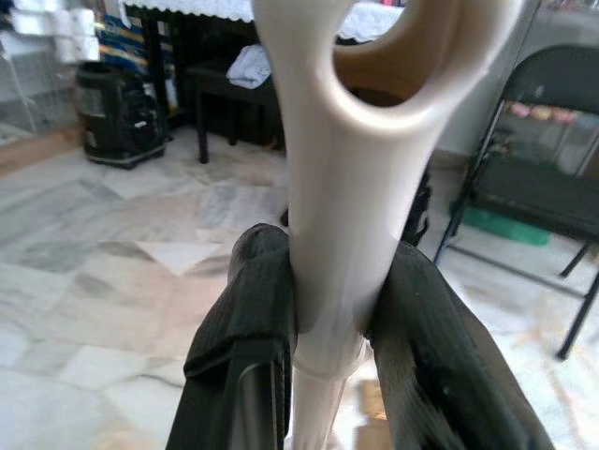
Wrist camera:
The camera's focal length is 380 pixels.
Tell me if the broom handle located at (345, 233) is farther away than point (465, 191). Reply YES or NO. NO
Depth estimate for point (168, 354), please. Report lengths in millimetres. 924 millimetres
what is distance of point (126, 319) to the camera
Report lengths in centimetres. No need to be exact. 99 centimetres
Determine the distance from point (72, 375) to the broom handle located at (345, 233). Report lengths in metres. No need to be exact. 1.03 metres
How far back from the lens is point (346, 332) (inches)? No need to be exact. 3 inches
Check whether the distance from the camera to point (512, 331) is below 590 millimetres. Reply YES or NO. NO
